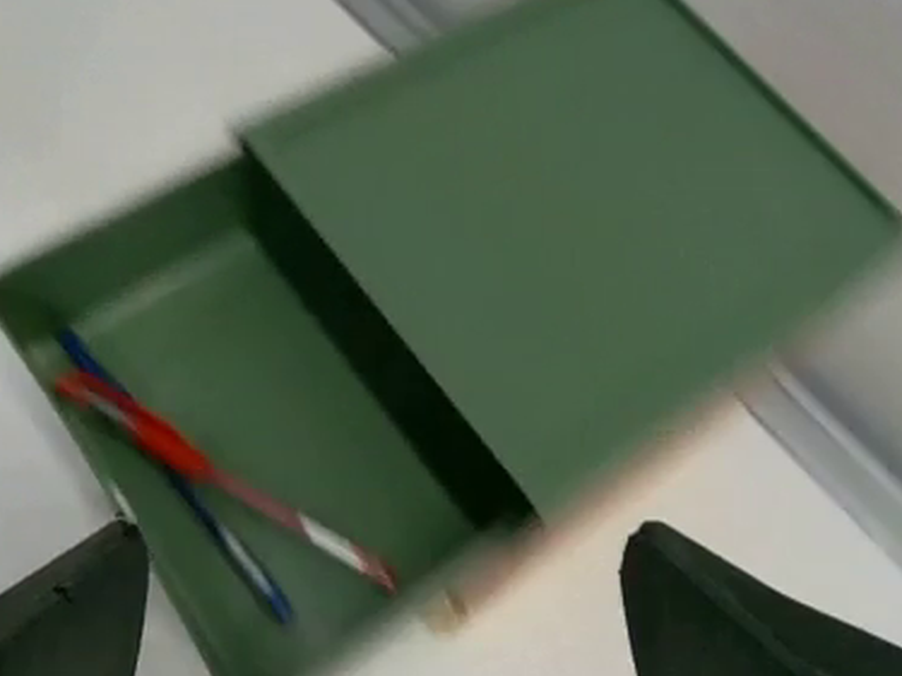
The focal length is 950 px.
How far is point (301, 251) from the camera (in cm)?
38.4
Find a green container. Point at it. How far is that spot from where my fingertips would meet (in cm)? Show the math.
Where the fingertips would meet: at (386, 542), depth: about 14.9 cm
Green container: at (465, 273), depth: about 33.5 cm
Ahead = object depth - fingertip depth = 33.5 - 14.9 = 18.6 cm
Right of the fingertips: about 2.4 cm
Down from the fingertips: about -6.8 cm
Distance = sqrt(ahead^2 + right^2 + down^2) = sqrt(18.6^2 + 2.4^2 + (-6.8)^2) = 19.9 cm
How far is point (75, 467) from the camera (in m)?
0.512
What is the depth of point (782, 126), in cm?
38.1
